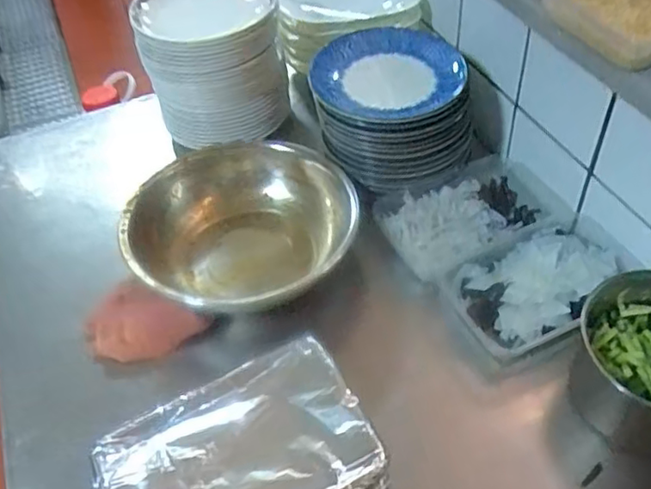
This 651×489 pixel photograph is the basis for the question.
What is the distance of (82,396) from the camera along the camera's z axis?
70.7cm

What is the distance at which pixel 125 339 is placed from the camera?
722mm

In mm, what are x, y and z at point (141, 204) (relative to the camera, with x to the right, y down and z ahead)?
(-235, -51, 809)

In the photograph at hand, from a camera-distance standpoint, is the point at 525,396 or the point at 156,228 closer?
the point at 525,396

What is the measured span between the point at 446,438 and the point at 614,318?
0.22 metres

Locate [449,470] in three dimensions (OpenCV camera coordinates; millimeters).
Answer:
(126, 230, 627)

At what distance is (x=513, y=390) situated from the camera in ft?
2.13

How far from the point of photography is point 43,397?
723mm

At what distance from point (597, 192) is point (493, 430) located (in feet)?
1.05

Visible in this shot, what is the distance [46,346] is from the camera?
0.78 meters

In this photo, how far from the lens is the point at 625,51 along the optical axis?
56.0cm

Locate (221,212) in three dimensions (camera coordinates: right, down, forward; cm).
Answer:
(-13.9, -4.3, 84.2)

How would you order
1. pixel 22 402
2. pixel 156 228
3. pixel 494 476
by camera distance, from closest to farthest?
pixel 494 476 < pixel 22 402 < pixel 156 228

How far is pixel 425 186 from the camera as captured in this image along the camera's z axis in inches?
31.90

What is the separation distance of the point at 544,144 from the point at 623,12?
278 millimetres

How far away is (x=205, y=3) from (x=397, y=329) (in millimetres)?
550

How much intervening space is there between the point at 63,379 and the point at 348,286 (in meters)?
0.34

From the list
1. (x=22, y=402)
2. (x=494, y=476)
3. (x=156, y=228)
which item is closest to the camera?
(x=494, y=476)

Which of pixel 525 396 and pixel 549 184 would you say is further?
pixel 549 184

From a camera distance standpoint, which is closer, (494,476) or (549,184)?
(494,476)

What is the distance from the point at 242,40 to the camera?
2.785 ft

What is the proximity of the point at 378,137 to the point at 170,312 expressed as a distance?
1.084ft

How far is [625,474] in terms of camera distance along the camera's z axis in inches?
23.28
